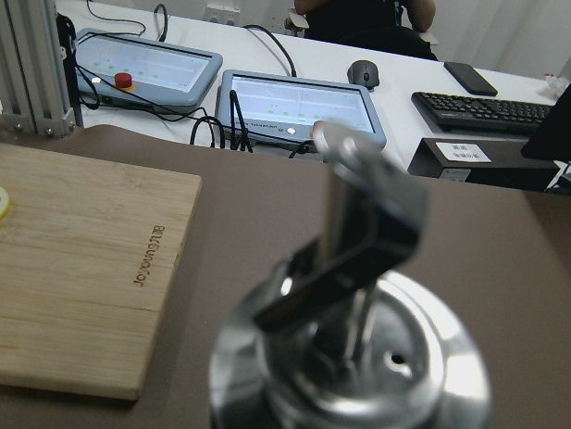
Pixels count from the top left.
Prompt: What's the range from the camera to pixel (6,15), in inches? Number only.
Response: 15.5

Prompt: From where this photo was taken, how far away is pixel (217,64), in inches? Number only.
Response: 32.9

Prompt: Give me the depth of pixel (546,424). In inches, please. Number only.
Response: 13.4

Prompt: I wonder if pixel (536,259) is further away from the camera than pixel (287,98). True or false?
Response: False

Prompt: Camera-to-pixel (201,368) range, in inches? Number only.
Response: 12.6

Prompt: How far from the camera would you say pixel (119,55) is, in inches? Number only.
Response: 31.8

